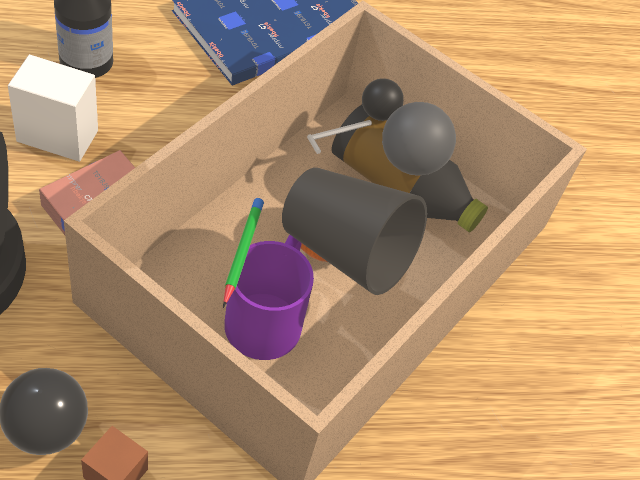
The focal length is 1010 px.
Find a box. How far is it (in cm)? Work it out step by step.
Location: (54, 107)
Endpoints: (9, 93), (97, 121)
Size in the image = sqrt((97 - 9)^2 + (121 - 93)^2) = 92 px
True size: about 8.8 cm
Distance from the camera = focal length * true size / size in the image = 1010 * 8.8 / 92 = 96.6 cm
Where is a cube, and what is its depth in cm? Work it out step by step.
Location: (115, 458)
Endpoints: (88, 453), (147, 453)
Size in the image = 147 - 88 = 59 px
True size: about 4.4 cm
Distance from the camera = focal length * true size / size in the image = 1010 * 4.4 / 59 = 75.3 cm
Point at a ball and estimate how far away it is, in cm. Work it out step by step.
Location: (43, 411)
Endpoints: (44, 368), (44, 454)
Size in the image = 454 - 368 = 86 px
True size: about 6.5 cm
Distance from the camera = focal length * true size / size in the image = 1010 * 6.5 / 86 = 76.3 cm
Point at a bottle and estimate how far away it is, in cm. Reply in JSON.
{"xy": [380, 170], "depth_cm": 96.1}
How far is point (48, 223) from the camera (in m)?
0.926
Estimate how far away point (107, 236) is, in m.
0.838
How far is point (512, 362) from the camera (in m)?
0.909
